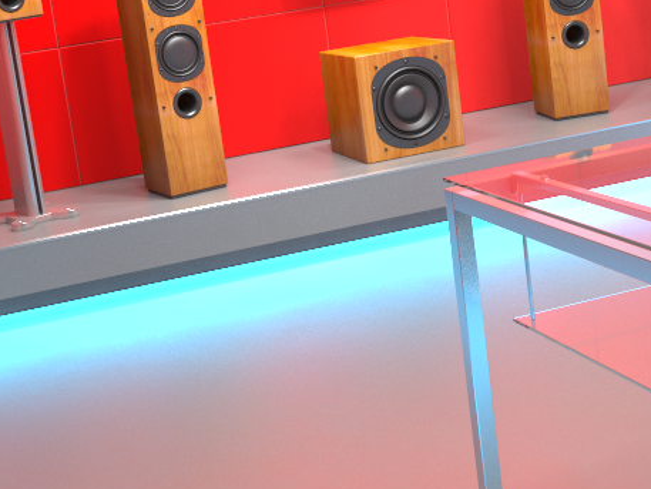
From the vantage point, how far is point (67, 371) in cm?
330

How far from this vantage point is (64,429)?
2894 millimetres

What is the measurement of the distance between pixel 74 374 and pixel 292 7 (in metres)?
1.90

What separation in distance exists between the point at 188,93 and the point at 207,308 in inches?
29.5

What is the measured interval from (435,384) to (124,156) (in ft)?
6.61

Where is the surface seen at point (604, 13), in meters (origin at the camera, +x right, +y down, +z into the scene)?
(1.12, -0.93, 5.08)

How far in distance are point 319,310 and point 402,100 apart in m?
0.96

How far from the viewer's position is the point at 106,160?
4511mm

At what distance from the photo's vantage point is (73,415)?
9.77 feet

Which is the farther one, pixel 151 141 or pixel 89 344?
pixel 151 141

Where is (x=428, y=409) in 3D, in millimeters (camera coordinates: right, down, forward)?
(218, 351, 2744)

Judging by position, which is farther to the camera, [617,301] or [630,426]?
[630,426]

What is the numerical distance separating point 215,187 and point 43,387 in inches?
44.2

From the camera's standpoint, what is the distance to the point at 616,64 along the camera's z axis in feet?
16.9

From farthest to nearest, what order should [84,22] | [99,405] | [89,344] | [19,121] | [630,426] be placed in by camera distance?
[84,22] → [19,121] → [89,344] → [99,405] → [630,426]

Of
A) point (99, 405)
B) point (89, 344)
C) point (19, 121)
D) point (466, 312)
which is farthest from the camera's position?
point (19, 121)

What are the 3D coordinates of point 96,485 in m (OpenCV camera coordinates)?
(-0.46, 0.48, 2.57)

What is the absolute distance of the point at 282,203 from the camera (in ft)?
12.9

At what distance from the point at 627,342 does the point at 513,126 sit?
3.00 m

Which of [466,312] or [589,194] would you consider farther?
[466,312]

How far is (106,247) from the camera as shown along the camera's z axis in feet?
12.4

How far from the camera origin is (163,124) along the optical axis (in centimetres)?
398

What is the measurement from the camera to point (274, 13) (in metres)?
4.62
